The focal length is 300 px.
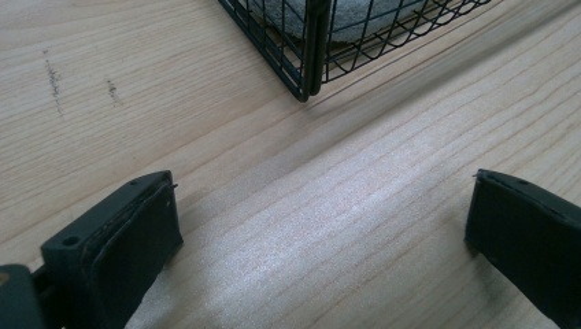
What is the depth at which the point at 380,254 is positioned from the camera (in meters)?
0.093

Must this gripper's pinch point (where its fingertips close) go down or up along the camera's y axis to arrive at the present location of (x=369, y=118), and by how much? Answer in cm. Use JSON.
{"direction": "up", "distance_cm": 2.4}

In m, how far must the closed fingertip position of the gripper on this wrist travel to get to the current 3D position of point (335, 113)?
0.028

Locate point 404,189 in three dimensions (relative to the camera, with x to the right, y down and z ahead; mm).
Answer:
(40, 9, 103)

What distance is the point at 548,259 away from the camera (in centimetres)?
6.4

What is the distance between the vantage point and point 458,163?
10.7 cm

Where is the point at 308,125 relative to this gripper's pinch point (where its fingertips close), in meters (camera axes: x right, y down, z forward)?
(-0.003, -0.022, 0.002)

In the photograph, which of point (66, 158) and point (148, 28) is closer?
point (66, 158)

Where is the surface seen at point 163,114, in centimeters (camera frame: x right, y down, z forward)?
(-5.0, -2.0, 11.7)

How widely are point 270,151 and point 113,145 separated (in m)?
0.060

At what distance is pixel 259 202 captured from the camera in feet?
0.332

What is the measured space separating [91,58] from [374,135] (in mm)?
127

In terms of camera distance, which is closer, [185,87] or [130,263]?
[130,263]

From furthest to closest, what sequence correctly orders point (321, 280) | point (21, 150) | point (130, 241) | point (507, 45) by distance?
point (507, 45) > point (21, 150) > point (321, 280) > point (130, 241)

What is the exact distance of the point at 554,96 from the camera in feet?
0.394

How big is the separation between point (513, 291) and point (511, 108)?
0.070 m

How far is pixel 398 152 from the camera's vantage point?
109mm

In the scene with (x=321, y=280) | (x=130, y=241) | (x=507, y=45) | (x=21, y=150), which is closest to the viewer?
(x=130, y=241)

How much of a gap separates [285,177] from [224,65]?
6.0 cm

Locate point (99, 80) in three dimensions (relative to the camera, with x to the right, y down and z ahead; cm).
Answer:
(-8.1, -3.6, 12.5)

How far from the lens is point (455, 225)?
97 millimetres

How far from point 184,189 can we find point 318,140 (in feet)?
0.169

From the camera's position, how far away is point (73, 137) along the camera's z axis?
4.44 inches

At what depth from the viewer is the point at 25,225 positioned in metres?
0.098

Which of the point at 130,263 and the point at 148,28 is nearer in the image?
the point at 130,263

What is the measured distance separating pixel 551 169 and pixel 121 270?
0.138m

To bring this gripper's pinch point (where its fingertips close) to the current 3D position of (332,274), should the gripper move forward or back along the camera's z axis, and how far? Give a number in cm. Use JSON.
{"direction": "back", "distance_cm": 2.2}
